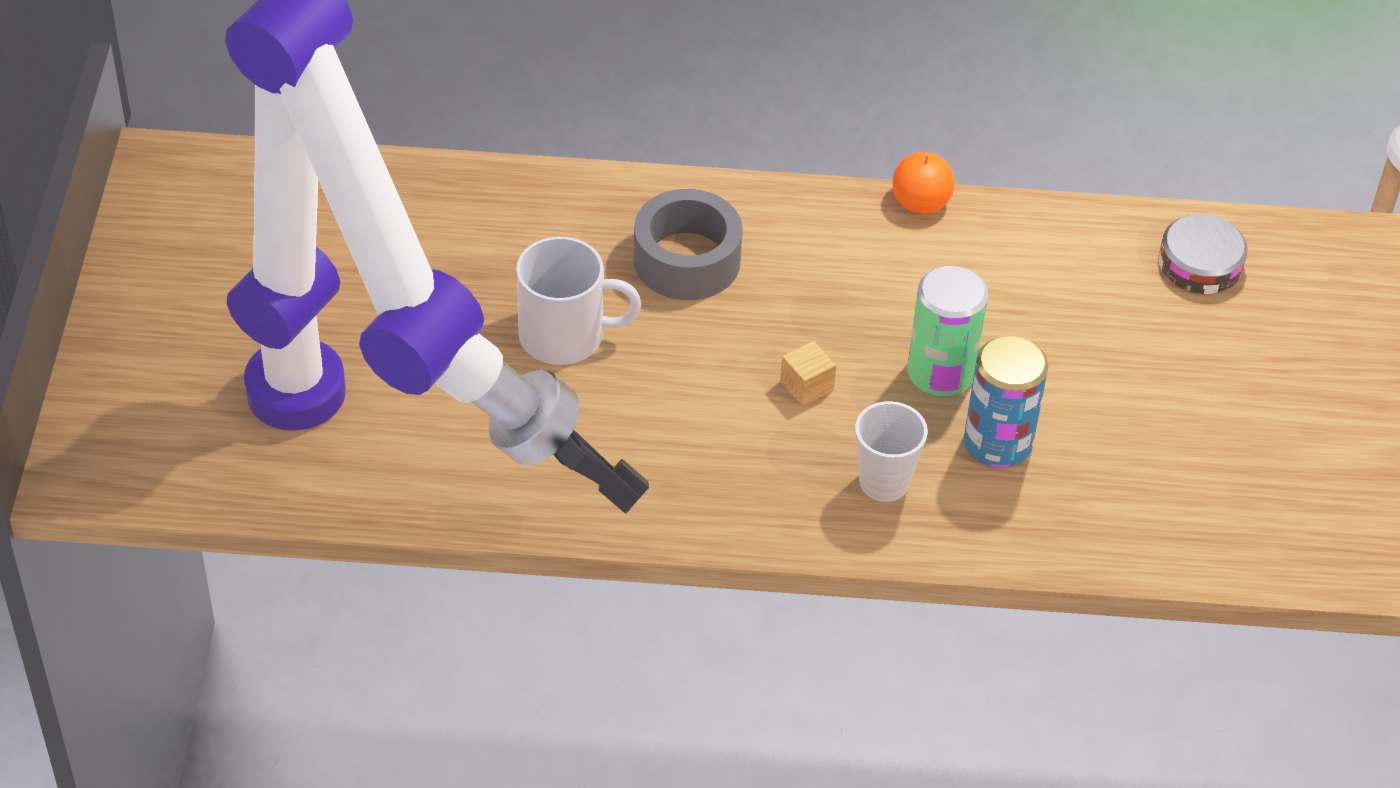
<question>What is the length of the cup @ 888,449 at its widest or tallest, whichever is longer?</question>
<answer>0.09 m or so.</answer>
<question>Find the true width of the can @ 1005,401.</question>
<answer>Looks like 0.06 m.</answer>
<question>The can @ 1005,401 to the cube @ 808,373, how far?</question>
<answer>~0.20 m</answer>
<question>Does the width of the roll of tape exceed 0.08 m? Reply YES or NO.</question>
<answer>YES</answer>
